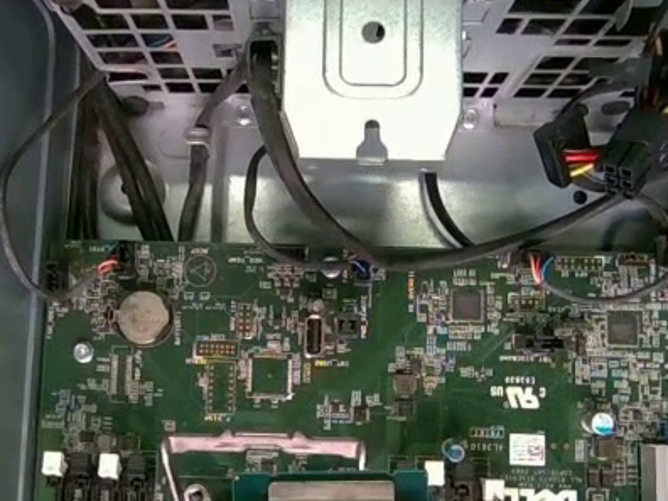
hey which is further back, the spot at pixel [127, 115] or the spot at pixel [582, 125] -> spot at pixel [127, 115]
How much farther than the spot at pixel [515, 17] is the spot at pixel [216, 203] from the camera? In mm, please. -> 61
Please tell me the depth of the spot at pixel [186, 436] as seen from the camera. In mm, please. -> 243
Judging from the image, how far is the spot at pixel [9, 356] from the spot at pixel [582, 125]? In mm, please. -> 211
